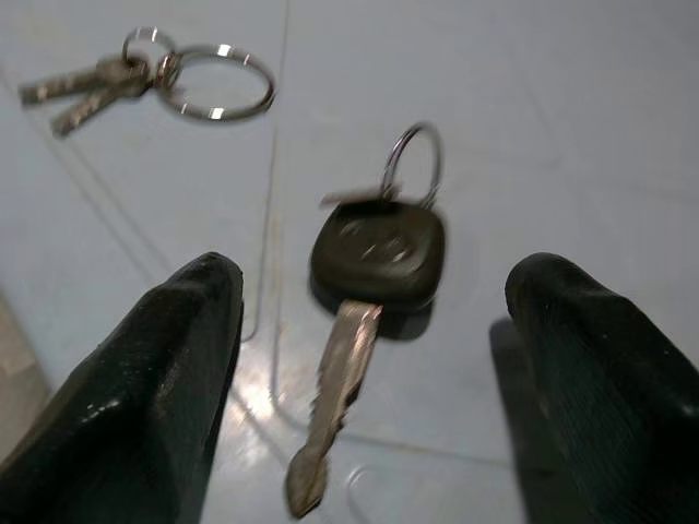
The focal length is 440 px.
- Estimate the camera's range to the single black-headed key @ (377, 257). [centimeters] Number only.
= 11.2
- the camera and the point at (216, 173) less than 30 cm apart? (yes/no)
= yes
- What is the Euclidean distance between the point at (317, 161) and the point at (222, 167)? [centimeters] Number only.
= 3.1
